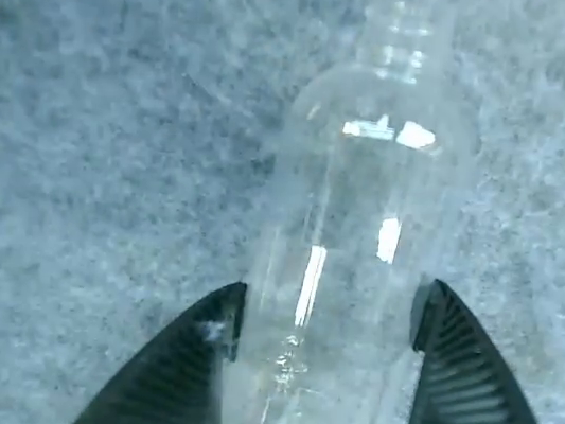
I need to know: is the spot at 377,212 over 8 cm from the camera?
Answer: Yes.
From this vantage point, how far off is the spot at 456,129?
Answer: 12.8 cm.
Quick one: depth of the spot at 236,76?
Answer: 12.4 cm.
Camera distance of the spot at 375,304?
Answer: 13.3 cm.
How far off is the spot at 512,243 from whoever took this picture?
Answer: 13.7 cm.
Can you tell how far the spot at 354,357 is from the camera?
Answer: 13.8 cm.
Please verify whether the lens is less than 30 cm from the spot at 283,364.
Answer: Yes.
